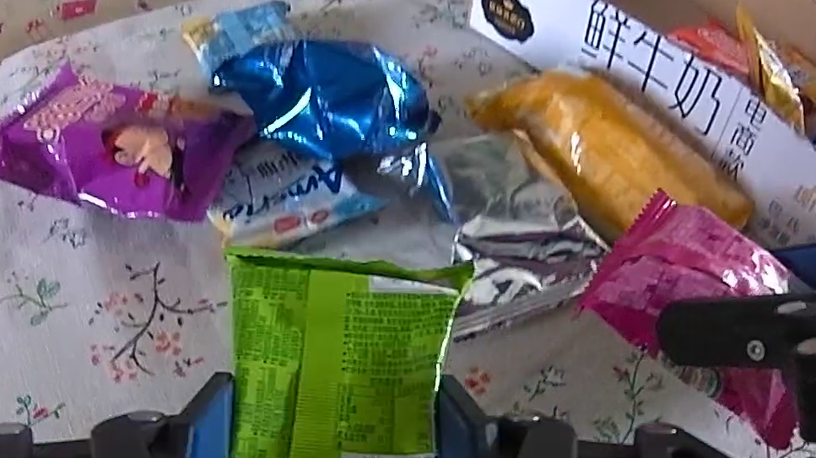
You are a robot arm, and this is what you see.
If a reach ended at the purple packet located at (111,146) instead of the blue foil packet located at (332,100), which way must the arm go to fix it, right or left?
right
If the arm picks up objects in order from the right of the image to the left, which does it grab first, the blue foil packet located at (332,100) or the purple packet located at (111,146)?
the blue foil packet
